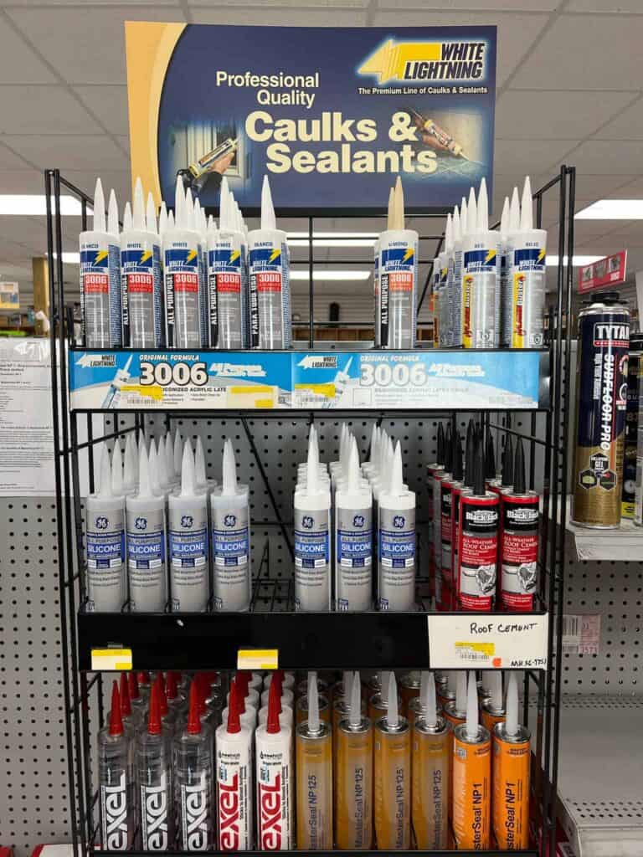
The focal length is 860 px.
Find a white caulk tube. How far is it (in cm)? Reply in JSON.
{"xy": [313, 543], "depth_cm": 105.5}
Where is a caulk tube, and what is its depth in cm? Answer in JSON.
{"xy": [471, 778], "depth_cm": 110.3}
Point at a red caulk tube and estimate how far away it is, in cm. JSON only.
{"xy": [518, 541], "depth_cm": 105.3}
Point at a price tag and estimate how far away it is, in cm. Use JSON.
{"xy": [488, 641], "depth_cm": 104.9}
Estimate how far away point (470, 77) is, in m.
1.20
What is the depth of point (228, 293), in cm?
103.0
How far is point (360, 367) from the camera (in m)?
1.03
